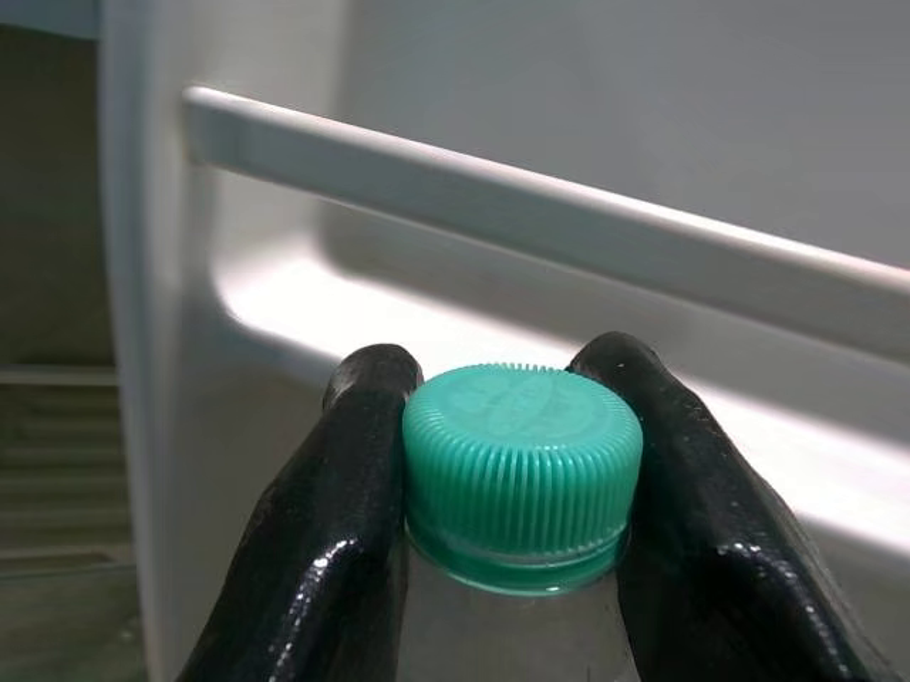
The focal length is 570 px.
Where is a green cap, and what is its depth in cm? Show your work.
Position in the image: (521, 462)
Opposite edges: (405, 480), (636, 480)
Size in pixels = 636 - 405 = 231 px
Real size ≈ 2.7 cm
Distance from the camera = focal length * real size / size in pixels = 570 * 2.7 / 231 = 6.7 cm
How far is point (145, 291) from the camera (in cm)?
13.0
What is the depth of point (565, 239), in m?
0.116
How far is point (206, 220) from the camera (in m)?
0.132
